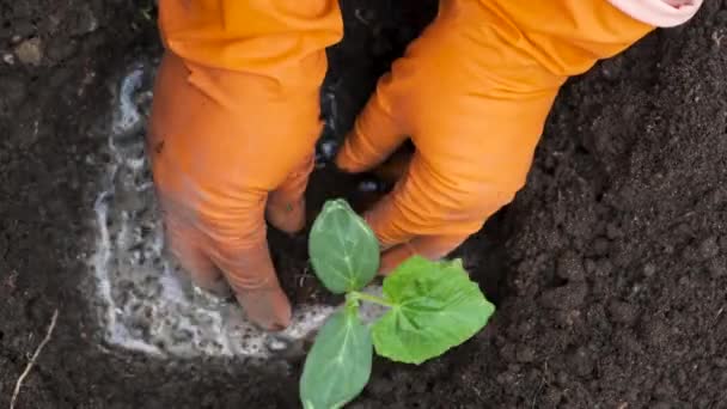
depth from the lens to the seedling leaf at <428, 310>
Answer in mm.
903 millimetres
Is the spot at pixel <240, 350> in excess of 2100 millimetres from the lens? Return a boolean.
false
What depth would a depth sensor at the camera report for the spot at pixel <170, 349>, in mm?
1096 millimetres
